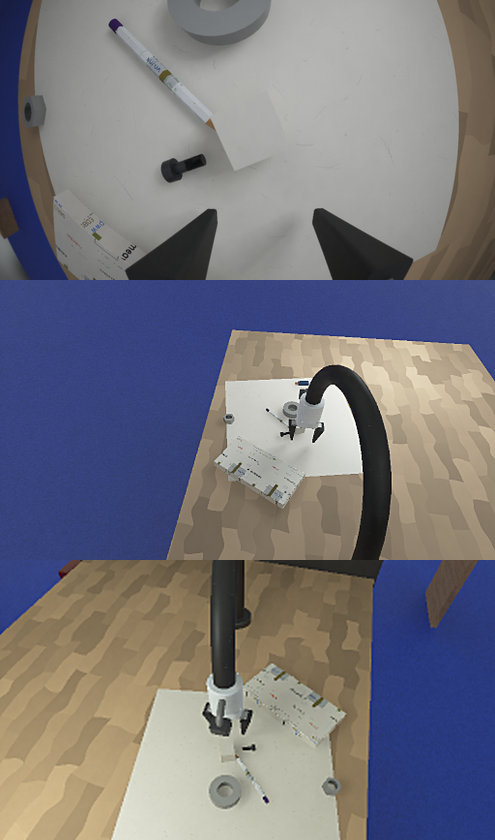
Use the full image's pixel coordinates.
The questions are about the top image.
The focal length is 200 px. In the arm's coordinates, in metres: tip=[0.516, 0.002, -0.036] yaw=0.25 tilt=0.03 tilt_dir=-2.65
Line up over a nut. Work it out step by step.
Nut: pixel (36, 110)
Spot straight below the gripper: (265, 205)
Gap right in the picture: about -0.222 m
Gap up in the picture: about 0.074 m
Picture right, in the arm's axes = (cos(yaw), sin(yaw)) = (cos(0.25), sin(0.25)) = (0.969, 0.247)
Picture up, in the arm's axes = (-sin(yaw), cos(yaw)) = (-0.247, 0.969)
Move = gap right * picture right + gap up * picture up = -0.222 * (0.969, 0.247) + 0.074 * (-0.247, 0.969) = (-0.233, 0.017) m
Goal = tip + move = (0.516, 0.002) + (-0.233, 0.017) = (0.283, 0.019) m
Length of the move = sqrt((-0.233)^2 + 0.017^2) = 0.234 m
Lined up before moving (within 0.02 m)? 0.234 >= 0.02, so no
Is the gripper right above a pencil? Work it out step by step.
Pencil: pixel (162, 73)
Spot straight below the gripper: (265, 205)
Gap right in the picture: about -0.066 m
Gap up in the picture: about 0.089 m
Picture right, in the arm's axes = (cos(yaw), sin(yaw)) = (cos(0.25), sin(0.25)) = (0.969, 0.247)
Picture up, in the arm's axes = (-sin(yaw), cos(yaw)) = (-0.247, 0.969)
Move = gap right * picture right + gap up * picture up = -0.066 * (0.969, 0.247) + 0.089 * (-0.247, 0.969) = (-0.086, 0.070) m
Goal = tip + move = (0.516, 0.002) + (-0.086, 0.070) = (0.430, 0.072) m
Length of the move = sqrt((-0.086)^2 + 0.070^2) = 0.111 m
Lined up (within 0.02 m)? 0.111 >= 0.02, so no
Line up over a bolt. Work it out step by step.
Bolt: pixel (176, 169)
Spot straight below the gripper: (265, 205)
Gap right in the picture: about -0.058 m
Gap up in the picture: about 0.029 m
Picture right, in the arm's axes = (cos(yaw), sin(yaw)) = (cos(0.25), sin(0.25)) = (0.969, 0.247)
Picture up, in the arm's axes = (-sin(yaw), cos(yaw)) = (-0.247, 0.969)
Move = gap right * picture right + gap up * picture up = -0.058 * (0.969, 0.247) + 0.029 * (-0.247, 0.969) = (-0.063, 0.014) m
Goal = tip + move = (0.516, 0.002) + (-0.063, 0.014) = (0.453, 0.016) m
Length of the move = sqrt((-0.063)^2 + 0.014^2) = 0.065 m
Lined up before moving (within 0.02 m)? 0.065 >= 0.02, so no
